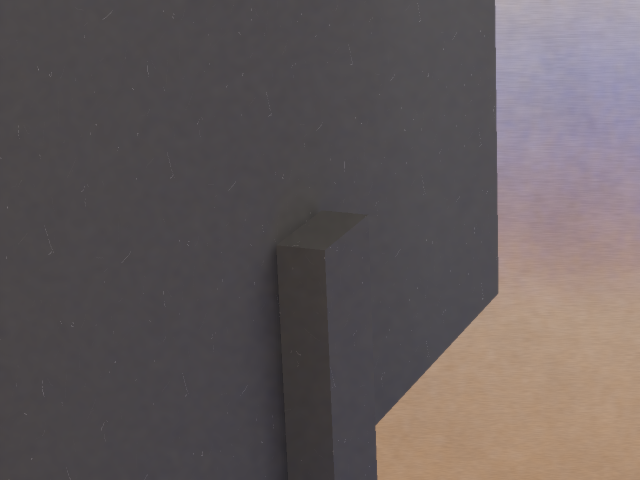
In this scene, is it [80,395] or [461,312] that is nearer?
[80,395]

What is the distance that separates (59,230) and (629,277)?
94.0cm

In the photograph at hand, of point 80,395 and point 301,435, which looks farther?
point 301,435

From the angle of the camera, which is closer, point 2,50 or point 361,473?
point 2,50

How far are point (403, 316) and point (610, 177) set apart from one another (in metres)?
0.53

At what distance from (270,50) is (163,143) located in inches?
4.34

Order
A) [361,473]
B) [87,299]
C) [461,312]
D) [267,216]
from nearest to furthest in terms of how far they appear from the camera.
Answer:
[87,299] → [267,216] → [361,473] → [461,312]

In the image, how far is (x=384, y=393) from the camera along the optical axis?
1.09m

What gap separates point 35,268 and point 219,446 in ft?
0.64

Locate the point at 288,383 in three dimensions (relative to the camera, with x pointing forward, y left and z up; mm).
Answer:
(956, 15, -70)

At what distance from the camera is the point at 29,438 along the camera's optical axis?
2.435ft

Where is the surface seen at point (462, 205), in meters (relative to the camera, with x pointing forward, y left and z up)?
(1.188, -0.086, 0.021)

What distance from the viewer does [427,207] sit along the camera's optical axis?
1.13 m

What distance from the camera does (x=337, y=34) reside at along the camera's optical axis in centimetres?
98.3

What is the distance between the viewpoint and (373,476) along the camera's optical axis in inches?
39.87

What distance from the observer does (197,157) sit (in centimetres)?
85.1

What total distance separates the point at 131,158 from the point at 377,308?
30.3 cm

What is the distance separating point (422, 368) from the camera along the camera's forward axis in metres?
1.15

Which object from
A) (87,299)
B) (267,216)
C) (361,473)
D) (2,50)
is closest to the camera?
(2,50)

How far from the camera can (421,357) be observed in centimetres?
114.4

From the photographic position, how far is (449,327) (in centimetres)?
118.6

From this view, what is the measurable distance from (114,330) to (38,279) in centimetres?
6.7

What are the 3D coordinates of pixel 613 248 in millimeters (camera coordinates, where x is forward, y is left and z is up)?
(1613, -240, -7)
